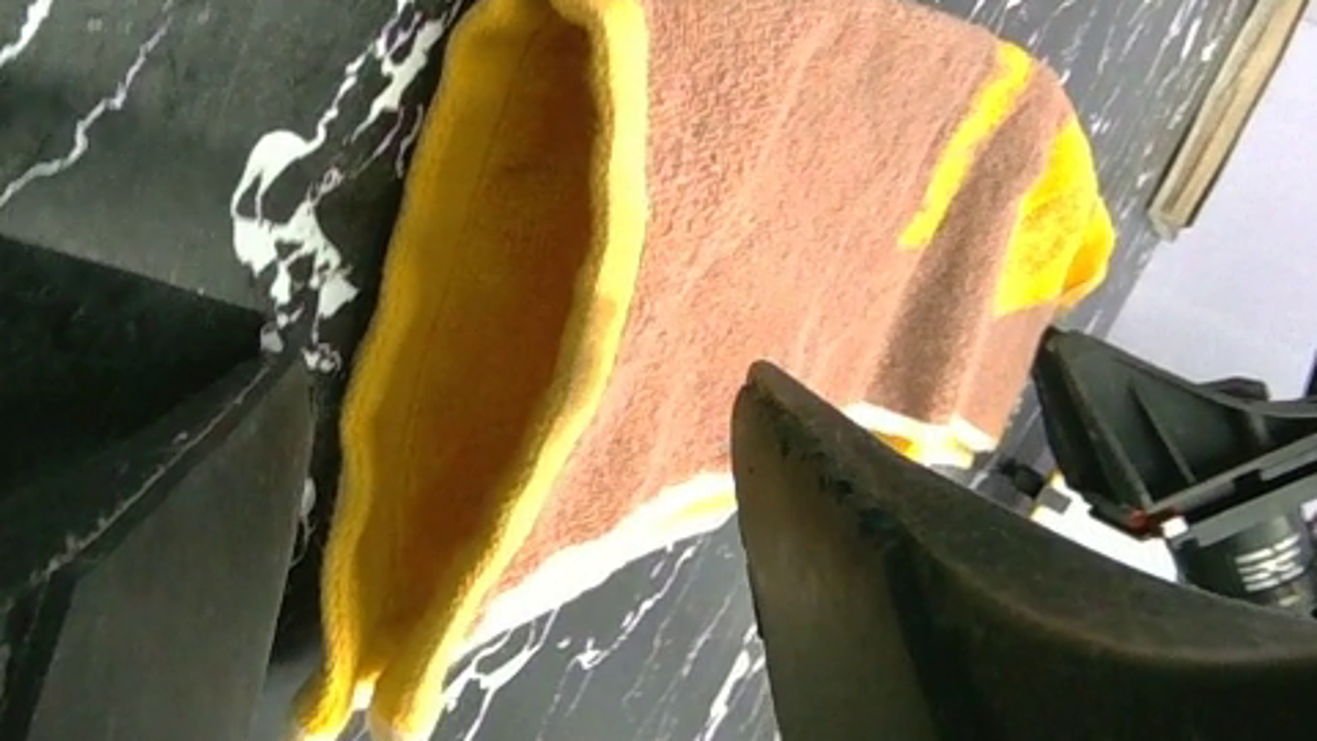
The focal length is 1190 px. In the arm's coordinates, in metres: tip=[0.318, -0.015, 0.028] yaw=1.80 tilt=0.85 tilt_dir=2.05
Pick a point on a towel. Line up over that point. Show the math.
Towel: at (755, 168)
Where the gripper would land: (410, 320)
Error right in the picture: about 0.083 m
Error up in the picture: about -0.019 m (measured parallel to the ground, though from here the point appears above the landing spot)
Picture right, in the arm's axes = (cos(yaw), sin(yaw)) = (cos(1.80), sin(1.80)) = (-0.227, 0.974)
Picture up, in the arm's axes = (-sin(yaw), cos(yaw)) = (-0.974, -0.227)
Move = error right * picture right + error up * picture up = 0.083 * (-0.227, 0.974) + (-0.019) * (-0.974, -0.227) = (0.000, 0.085) m
Goal = tip + move = (0.318, -0.015) + (0.000, 0.085) = (0.318, 0.070) m
Distance to move = sqrt(0.000^2 + 0.085^2) = 0.085 m
Lined up already (within 0.02 m)? 0.085 >= 0.02, so no
